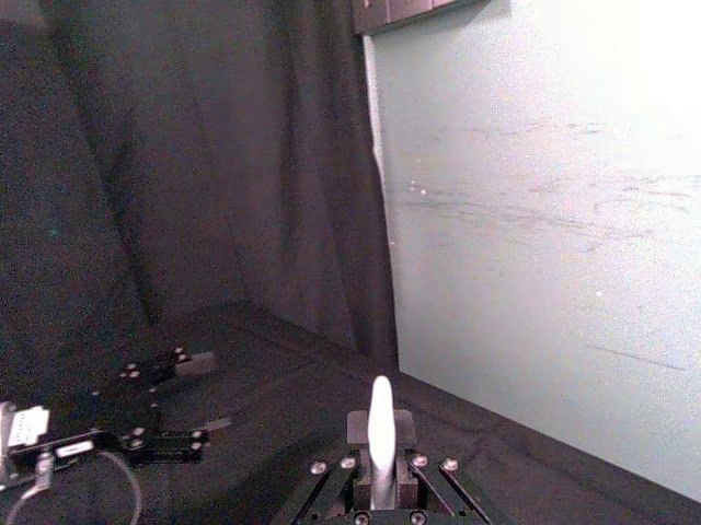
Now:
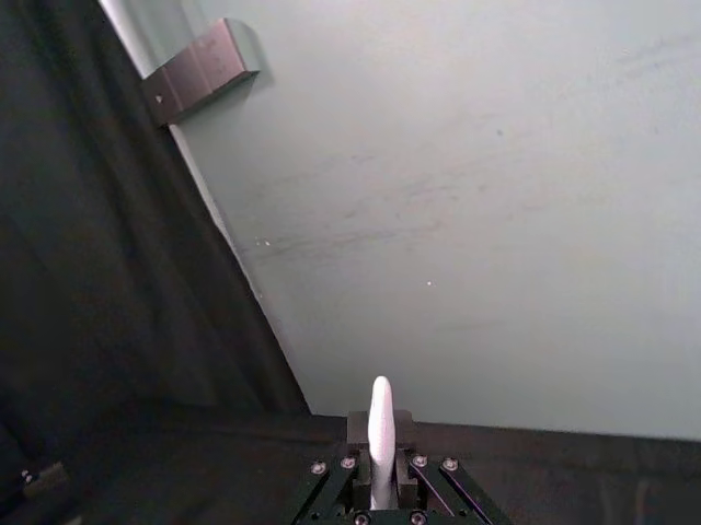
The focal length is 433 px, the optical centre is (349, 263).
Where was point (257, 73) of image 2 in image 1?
[493, 0]
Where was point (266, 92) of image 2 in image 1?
[496, 24]
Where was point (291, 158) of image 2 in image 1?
[492, 107]
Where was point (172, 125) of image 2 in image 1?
[367, 36]
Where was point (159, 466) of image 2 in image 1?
[274, 380]
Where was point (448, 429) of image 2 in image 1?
[636, 477]
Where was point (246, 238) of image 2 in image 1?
[401, 180]
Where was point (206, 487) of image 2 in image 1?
[326, 423]
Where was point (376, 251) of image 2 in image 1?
[549, 238]
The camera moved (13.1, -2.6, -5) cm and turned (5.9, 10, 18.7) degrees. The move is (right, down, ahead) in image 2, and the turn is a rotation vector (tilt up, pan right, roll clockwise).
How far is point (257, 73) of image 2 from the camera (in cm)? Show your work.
Same point in image 1: (493, 0)
Lens distortion: small
With the camera's turn undone = (493, 0) rotated by (-5.9, -10, -18.7) degrees = (332, 45)
Parallax in x = 332 − 257 = 75 px
Pixels from centre = 332 − 349 = -17 px
Depth = (focal length × move right − pixels from centre × move ahead) / parallax = (433 × 13.1 − (-17) × (-5)) / 75 = (5672.3 − 85) / 75 = 5587.3 / 75 = 74.5 cm
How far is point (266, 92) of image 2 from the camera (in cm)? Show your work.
Same point in image 1: (496, 24)
Lens distortion: small
With the camera's turn undone = (496, 24) rotated by (-5.9, -10, -18.7) degrees = (342, 64)
Parallax in x = 342 − 266 = 76 px
Pixels from centre = 342 − 349 = -7 px
Depth = (focal length × move right − pixels from centre × move ahead) / parallax = (433 × 13.1 − (-7) × (-5)) / 76 = (5672.3 − 35) / 76 = 5637.3 / 76 = 74.2 cm
